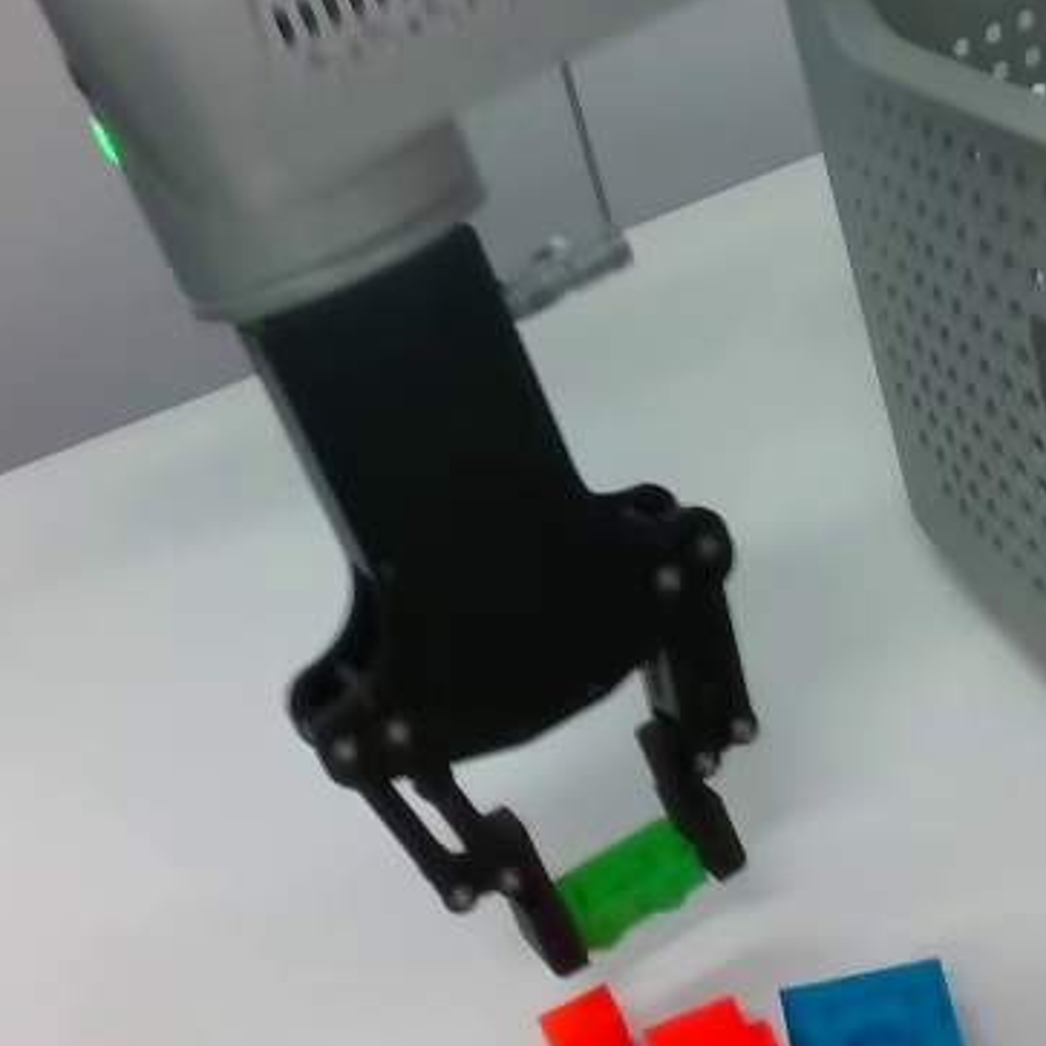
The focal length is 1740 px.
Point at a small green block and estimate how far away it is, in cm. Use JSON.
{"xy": [629, 880], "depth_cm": 35.6}
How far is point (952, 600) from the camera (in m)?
0.44
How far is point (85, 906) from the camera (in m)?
0.44
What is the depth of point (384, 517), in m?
0.29
